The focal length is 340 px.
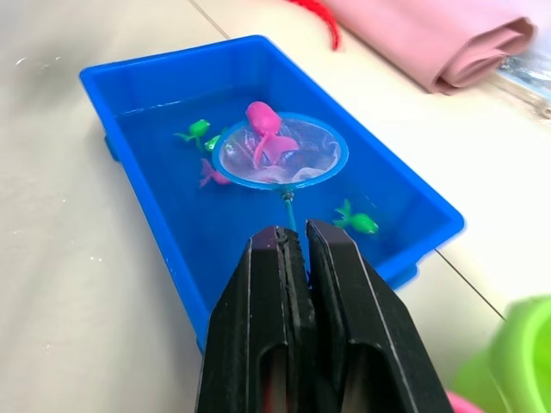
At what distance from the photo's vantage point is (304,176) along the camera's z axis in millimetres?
187

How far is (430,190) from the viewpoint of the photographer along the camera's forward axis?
0.250 metres

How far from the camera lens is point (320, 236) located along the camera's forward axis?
0.252 feet

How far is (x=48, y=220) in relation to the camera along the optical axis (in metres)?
0.310

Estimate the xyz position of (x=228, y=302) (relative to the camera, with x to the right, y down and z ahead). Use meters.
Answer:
(-0.009, 0.018, 0.064)

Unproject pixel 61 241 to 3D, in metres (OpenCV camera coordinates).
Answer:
(-0.192, 0.032, 0.297)

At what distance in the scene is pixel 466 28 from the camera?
0.474m

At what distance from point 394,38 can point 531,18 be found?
224 millimetres

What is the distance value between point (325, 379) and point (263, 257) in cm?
2.6

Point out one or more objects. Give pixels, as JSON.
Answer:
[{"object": "net", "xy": [281, 161]}]

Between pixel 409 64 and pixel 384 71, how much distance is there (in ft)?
0.130

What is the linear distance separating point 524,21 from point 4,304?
0.710 metres

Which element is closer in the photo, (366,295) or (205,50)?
(366,295)

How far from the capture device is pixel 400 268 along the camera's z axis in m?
0.207

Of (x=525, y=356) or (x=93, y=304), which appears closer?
(x=525, y=356)

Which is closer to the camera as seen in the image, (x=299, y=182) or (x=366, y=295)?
(x=366, y=295)

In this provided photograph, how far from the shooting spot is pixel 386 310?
6.1 centimetres

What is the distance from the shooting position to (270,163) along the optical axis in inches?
7.79
